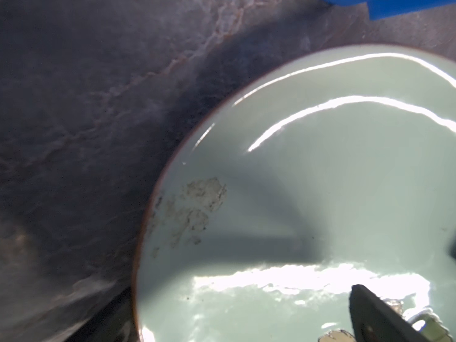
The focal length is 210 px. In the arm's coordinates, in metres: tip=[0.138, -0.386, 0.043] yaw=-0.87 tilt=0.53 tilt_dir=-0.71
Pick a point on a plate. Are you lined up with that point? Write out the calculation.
Plate: at (361, 161)
Going straight down, the gripper lands at: (232, 288)
Offset right in the picture ~ 0.062 m
Offset up in the picture ~ 0.055 m
Picture right, in the arm's axes = (cos(yaw), sin(yaw)) = (cos(-0.87), sin(-0.87)) = (0.645, -0.764)
Picture up, in the arm's axes = (-sin(yaw), cos(yaw)) = (0.764, 0.645)
Move = offset right * picture right + offset up * picture up = 0.062 * (0.645, -0.764) + 0.055 * (0.764, 0.645) = (0.082, -0.012) m
Target = tip + move = (0.138, -0.386) + (0.082, -0.012) = (0.220, -0.398) m
Length of the move = sqrt(0.082**2 + (-0.012)**2) = 0.083 m
Lined up (within 0.02 m)? 0.083 >= 0.02, so no
